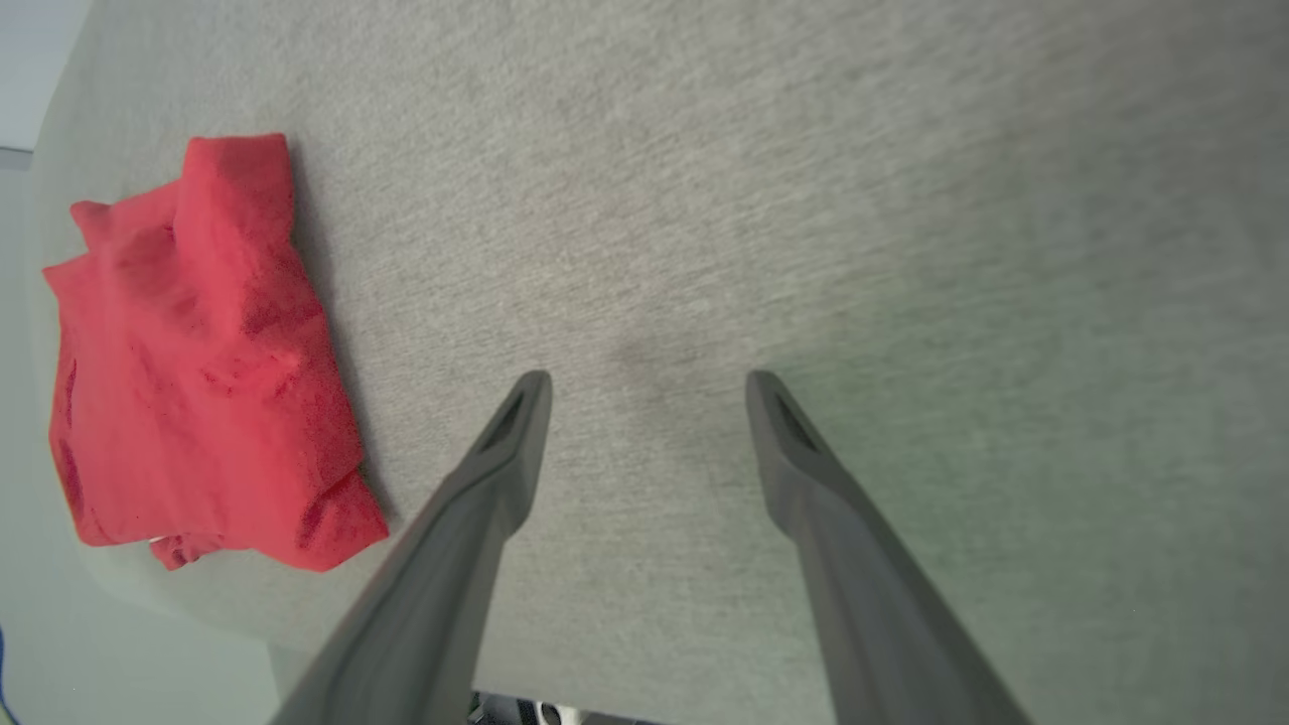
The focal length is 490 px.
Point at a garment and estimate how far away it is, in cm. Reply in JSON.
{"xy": [207, 446], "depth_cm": 18.7}
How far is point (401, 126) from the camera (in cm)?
14.7
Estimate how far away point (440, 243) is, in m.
0.14
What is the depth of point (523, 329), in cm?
13.7
